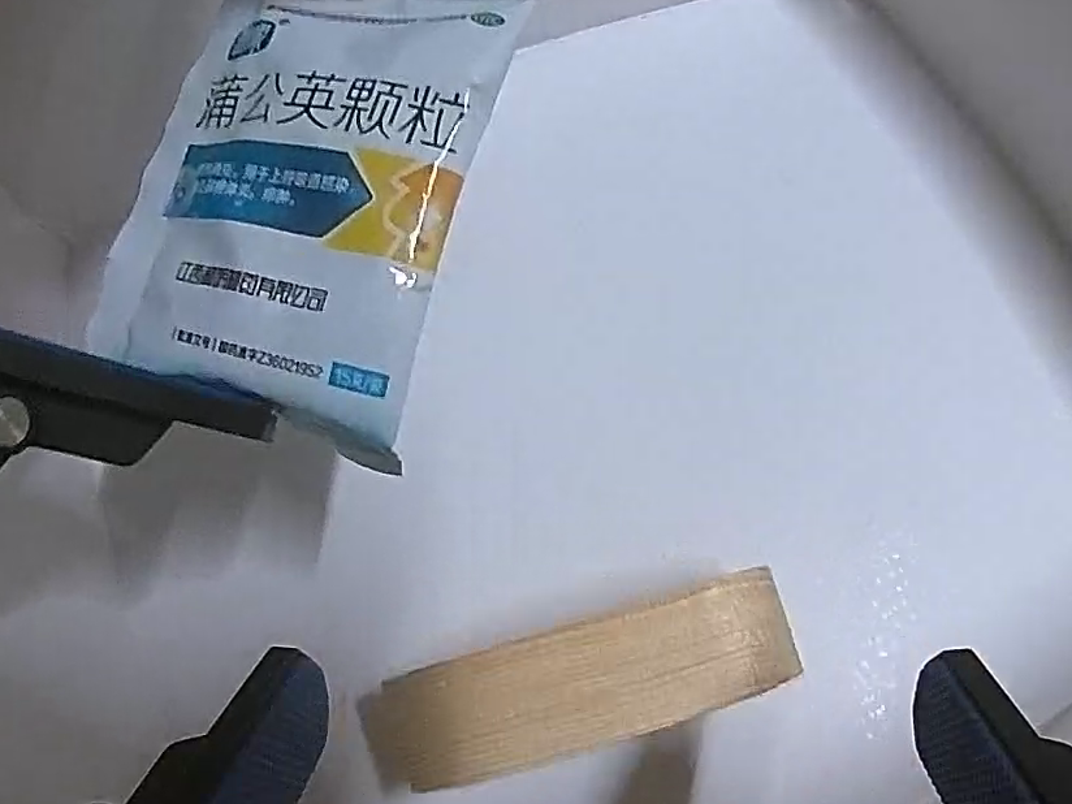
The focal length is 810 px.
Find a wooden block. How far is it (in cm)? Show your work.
Pixel: (642, 669)
Endpoints: (562, 627), (597, 745)
Apparent size = √((597 − 562)² + (745 − 627)²) = 123 px
True size ≈ 2.4 cm
Distance = focal length × true size ÷ apparent size = 810 × 2.4 ÷ 123 = 15.8 cm
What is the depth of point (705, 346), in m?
0.21
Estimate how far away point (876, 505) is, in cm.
19.8
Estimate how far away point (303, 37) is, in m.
0.13
